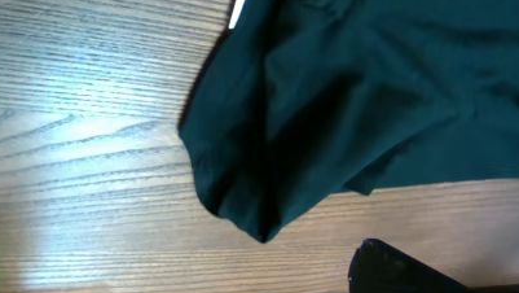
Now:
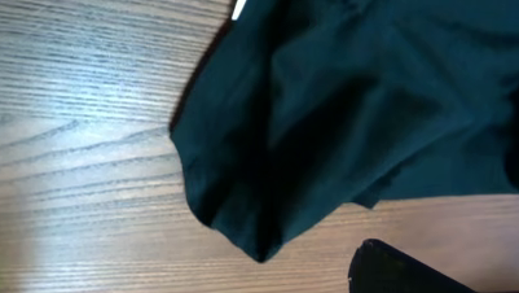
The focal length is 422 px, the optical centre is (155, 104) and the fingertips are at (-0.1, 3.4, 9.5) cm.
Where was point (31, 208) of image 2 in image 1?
[31, 198]
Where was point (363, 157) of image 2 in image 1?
[352, 146]
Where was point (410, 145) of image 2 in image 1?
[397, 134]
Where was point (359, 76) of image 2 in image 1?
[346, 73]
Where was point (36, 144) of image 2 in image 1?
[36, 137]
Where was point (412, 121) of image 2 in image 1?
[396, 112]
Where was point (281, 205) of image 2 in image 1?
[280, 192]
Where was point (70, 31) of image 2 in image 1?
[66, 32]
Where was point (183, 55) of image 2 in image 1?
[168, 53]
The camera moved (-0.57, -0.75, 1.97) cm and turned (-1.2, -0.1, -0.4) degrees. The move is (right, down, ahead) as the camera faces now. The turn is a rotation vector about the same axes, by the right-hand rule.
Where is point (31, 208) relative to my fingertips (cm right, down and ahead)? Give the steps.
In image 1: (31, 198)
Lens distortion: small
Corrected for the turn = (31, 198) rotated by (1.2, 0.1, 0.4) degrees = (32, 188)
Shift in y = 188 − 208 = -20 px
Pixels from centre = 188 − 104 = 84 px
Depth = (focal length × move down − pixels from centre × move ahead) ÷ shift = (422 × (-0.75) − 84 × 1.97) ÷ (-20) = (-316.5 − 165.48) ÷ (-20) = -481.98 ÷ (-20) = 24.1 cm
Right of the camera = (x − centre x) × depth ÷ focal length = (31 − 155) × 24.1 ÷ 422 = -7.1 cm
Down from the camera = (y − centre y) × depth ÷ focal length = (208 − 104) × 24.1 ÷ 422 = 5.9 cm
Offset = (right, down, depth) − fingertips = (-7.1, 5.9, 24.1) − (-0.1, 3.4, 9.5) = (-7.0, 2.5, 14.6) cm
Between the fingers? no
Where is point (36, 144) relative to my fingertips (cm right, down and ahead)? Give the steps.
In image 1: (36, 137)
Lens distortion: small
Corrected for the turn = (36, 137) rotated by (1.2, 0.1, 0.4) degrees = (37, 127)
Shift in y = 127 − 144 = -17 px
Pixels from centre = 127 − 104 = 23 px
Depth = (focal length × move down − pixels from centre × move ahead) ÷ shift = (422 × (-0.75) − 23 × 1.97) ÷ (-17) = (-316.5 − 45.31) ÷ (-17) = -361.81 ÷ (-17) = 21.3 cm
Right of the camera = (x − centre x) × depth ÷ focal length = (36 − 155) × 21.3 ÷ 422 = -6.0 cm
Down from the camera = (y − centre y) × depth ÷ focal length = (144 − 104) × 21.3 ÷ 422 = 2.0 cm
Offset = (right, down, depth) − fingertips = (-6.0, 2.0, 21.3) − (-0.1, 3.4, 9.5) = (-5.9, -1.4, 11.8) cm
Between the fingers? no
